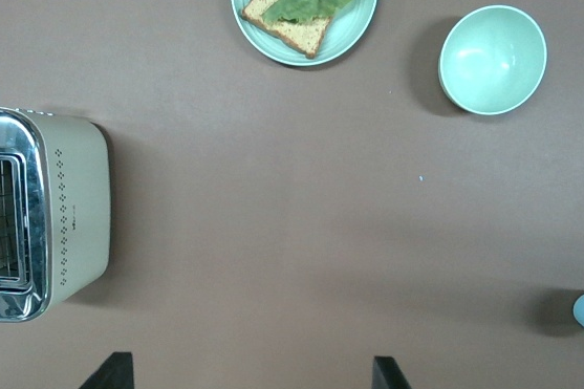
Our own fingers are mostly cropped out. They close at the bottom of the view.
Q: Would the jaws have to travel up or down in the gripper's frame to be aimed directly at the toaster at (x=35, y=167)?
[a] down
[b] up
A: b
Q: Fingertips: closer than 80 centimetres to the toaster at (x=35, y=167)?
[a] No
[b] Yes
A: b
